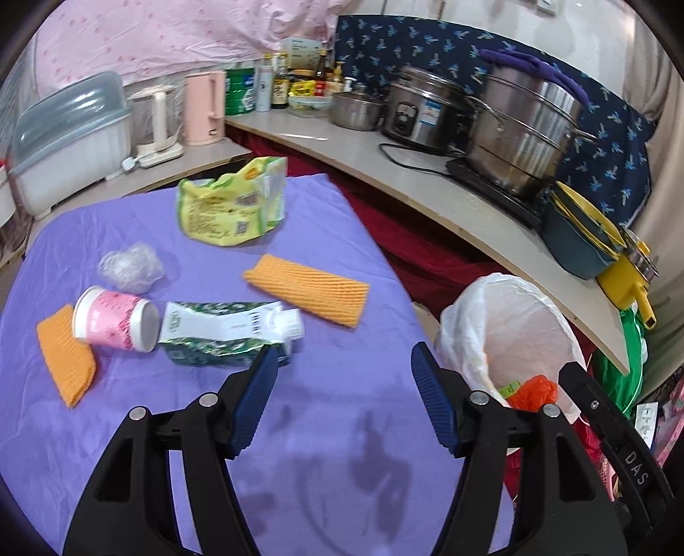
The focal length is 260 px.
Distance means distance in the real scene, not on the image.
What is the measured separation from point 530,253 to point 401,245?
0.29 metres

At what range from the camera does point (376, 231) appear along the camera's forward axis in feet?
1.99

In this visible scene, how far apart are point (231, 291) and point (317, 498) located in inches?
9.22

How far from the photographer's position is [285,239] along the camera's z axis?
1.207 ft

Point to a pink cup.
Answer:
(113, 319)

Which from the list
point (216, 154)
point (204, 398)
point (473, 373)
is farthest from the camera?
point (216, 154)

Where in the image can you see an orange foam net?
[308,289]

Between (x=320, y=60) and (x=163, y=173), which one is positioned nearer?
(x=163, y=173)

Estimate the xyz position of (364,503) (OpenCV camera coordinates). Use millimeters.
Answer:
(18, 188, 159)

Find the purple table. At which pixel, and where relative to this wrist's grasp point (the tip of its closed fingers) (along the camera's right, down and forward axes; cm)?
[325,462], offset (-1.5, 12.1, 5.1)

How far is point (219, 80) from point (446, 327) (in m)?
0.81

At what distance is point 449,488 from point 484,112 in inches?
27.11

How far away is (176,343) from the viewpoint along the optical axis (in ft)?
0.61

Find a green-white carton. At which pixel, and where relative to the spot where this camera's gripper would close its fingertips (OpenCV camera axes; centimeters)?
[227,332], offset (-10.2, 1.3, 8.3)

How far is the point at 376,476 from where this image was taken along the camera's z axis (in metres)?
0.18

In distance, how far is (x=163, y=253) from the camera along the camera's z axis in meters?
0.30

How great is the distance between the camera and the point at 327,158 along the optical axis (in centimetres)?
54.5

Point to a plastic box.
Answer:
[73,137]

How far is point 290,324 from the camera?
22.2cm

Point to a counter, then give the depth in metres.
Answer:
(428,188), 0.515 metres

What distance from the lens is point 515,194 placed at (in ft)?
1.72

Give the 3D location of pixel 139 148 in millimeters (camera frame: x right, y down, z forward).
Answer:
(-584, -370, 515)

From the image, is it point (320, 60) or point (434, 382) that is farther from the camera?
point (320, 60)
